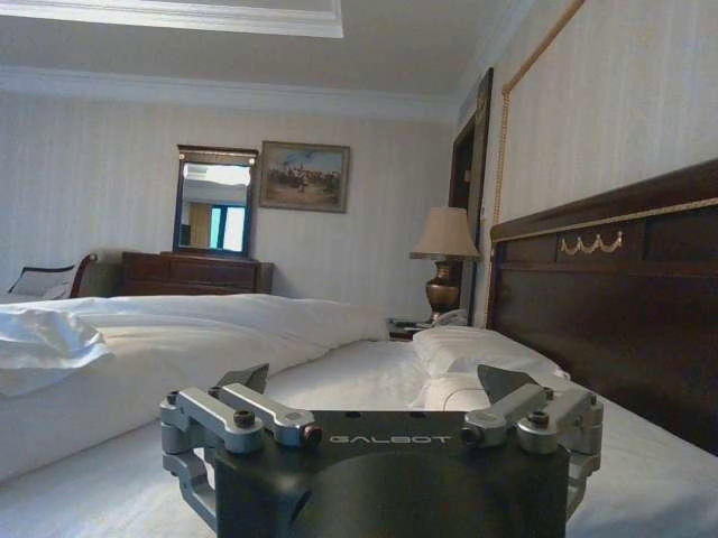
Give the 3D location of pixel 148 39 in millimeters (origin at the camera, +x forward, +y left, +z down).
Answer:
(3265, 1539, -1737)

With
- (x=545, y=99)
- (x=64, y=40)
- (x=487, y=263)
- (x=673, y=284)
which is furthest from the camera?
(x=64, y=40)

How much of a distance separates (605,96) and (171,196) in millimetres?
3615

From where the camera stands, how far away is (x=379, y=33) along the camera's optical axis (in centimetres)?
292.7

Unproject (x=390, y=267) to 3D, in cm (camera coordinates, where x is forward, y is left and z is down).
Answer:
(396.4, -32.6, -4.0)

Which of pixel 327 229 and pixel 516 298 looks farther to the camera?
pixel 327 229

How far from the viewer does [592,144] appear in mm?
1392

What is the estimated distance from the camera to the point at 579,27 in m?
1.573

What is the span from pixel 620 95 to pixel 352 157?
2.873 metres

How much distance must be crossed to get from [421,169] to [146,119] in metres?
2.548

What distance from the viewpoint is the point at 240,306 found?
1.312 m

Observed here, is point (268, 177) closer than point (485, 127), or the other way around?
point (485, 127)

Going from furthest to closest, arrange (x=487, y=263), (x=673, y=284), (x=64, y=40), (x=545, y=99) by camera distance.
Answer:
(x=64, y=40) → (x=487, y=263) → (x=545, y=99) → (x=673, y=284)

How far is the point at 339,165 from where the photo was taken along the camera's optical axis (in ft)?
13.010

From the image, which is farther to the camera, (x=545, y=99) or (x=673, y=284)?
(x=545, y=99)

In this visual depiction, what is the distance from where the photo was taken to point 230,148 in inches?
155.04

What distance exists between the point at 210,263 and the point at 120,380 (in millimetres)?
2814

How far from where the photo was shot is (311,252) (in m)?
3.981

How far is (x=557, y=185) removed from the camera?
1636mm

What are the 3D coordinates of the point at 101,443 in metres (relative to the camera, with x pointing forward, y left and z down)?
(0.779, 0.451, 0.307)

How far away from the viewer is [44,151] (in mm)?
4030

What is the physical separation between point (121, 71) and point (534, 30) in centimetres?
349.1

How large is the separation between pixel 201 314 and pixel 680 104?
50.32 inches
